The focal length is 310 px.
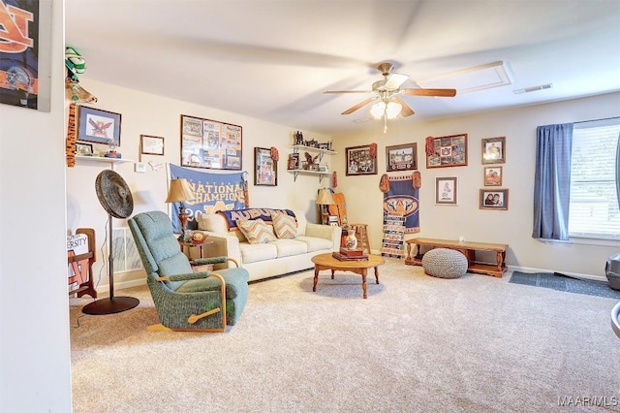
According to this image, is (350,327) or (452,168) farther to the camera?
(452,168)

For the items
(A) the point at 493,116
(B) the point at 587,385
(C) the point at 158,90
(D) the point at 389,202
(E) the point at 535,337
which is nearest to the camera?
(B) the point at 587,385

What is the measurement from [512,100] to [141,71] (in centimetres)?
462

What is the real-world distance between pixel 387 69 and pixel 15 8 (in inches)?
109

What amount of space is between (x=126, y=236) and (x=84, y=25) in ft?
7.55

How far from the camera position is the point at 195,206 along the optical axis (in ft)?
14.2

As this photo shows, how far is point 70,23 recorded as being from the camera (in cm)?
229

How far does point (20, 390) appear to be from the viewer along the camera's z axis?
1.01 meters

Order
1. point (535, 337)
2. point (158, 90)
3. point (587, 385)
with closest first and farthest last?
point (587, 385) < point (535, 337) < point (158, 90)

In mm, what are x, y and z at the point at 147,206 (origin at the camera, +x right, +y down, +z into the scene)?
(-2078, 6, 3934)

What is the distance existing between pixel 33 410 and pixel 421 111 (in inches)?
199

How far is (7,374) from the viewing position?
983 millimetres

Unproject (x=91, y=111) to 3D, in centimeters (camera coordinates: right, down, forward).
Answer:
(-244, -106, 344)

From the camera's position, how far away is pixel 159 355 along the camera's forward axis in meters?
2.15

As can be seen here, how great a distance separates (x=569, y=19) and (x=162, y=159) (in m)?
4.32

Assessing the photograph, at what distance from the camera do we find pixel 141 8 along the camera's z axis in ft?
6.97

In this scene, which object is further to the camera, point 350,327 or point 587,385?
point 350,327

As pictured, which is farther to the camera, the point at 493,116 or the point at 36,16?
the point at 493,116

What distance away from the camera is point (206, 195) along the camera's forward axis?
4.47m

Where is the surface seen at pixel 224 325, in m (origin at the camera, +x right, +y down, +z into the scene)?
(-0.69, 0.96, 2.48)

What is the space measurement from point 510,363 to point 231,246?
9.13 feet

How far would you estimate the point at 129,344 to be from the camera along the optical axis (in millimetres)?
2301

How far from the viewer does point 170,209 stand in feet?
13.6
